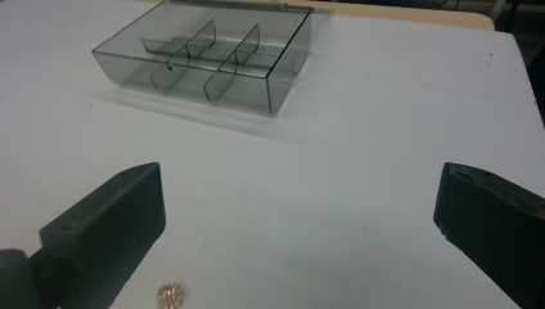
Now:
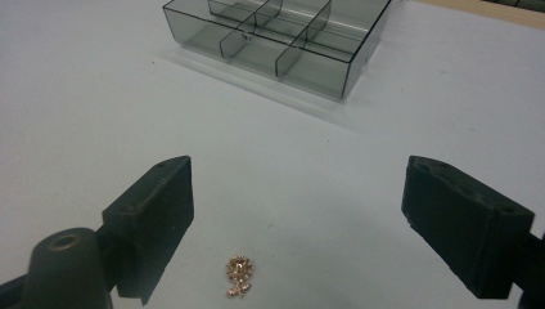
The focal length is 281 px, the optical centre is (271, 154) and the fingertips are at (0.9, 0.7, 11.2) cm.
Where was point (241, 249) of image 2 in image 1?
[171, 276]
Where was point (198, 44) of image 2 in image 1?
[137, 81]
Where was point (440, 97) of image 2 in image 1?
[366, 98]
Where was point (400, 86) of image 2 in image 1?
[328, 94]
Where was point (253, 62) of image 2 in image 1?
[189, 91]
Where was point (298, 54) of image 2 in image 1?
[231, 78]
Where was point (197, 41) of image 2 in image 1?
[135, 79]
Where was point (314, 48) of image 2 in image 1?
[245, 69]
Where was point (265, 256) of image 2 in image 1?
[198, 279]
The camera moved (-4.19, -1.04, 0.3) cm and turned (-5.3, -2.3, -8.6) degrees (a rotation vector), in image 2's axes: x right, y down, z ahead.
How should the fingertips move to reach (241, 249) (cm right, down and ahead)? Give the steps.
Match in image 1: (171, 276)
Lens distortion: small
Without the rotation = (171, 276) rotated by (5.3, 2.3, 8.6) degrees = (172, 230)
Disparity in x = 172 − 241 = -69 px
Pixels from centre = 172 − 271 = -99 px
Depth = (focal length × move right − pixels from centre × move ahead) ÷ disparity = (281 × (-4.19) − (-99) × 0.3) ÷ (-69) = (-1177.39 − (-29.7)) ÷ (-69) = -1147.69 ÷ (-69) = 16.6 cm
Right of the camera = (x − centre x) × depth ÷ focal length = (241 − 271) × 16.6 ÷ 281 = -1.8 cm
Down from the camera = (y − centre y) × depth ÷ focal length = (249 − 154) × 16.6 ÷ 281 = 5.6 cm
From the fingertips = (right, down, depth) − fingertips = (-1.8, 5.6, 16.6) − (0.9, 0.7, 11.2) = (-2.7, 4.9, 5.4) cm
Between the fingers? no
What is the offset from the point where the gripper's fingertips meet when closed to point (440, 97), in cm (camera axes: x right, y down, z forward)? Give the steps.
Match in image 1: (366, 98)
Lens distortion: small
Without the rotation = (366, 98) rotated by (5.3, 2.3, 8.6) degrees = (390, 86)
Disparity in x = 390 − 440 = -50 px
Pixels from centre = 390 − 271 = 119 px
Depth = (focal length × move right − pixels from centre × move ahead) ÷ disparity = (281 × (-4.19) − 119 × 0.3) ÷ (-50) = (-1177.39 − 35.7) ÷ (-50) = -1213.09 ÷ (-50) = 24.3 cm
Right of the camera = (x − centre x) × depth ÷ focal length = (440 − 271) × 24.3 ÷ 281 = 14.6 cm
Down from the camera = (y − centre y) × depth ÷ focal length = (97 − 154) × 24.3 ÷ 281 = -4.9 cm
From the fingertips = (right, down, depth) − fingertips = (14.6, -4.9, 24.3) − (0.9, 0.7, 11.2) = (13.7, -5.6, 13.1) cm
Between the fingers? no
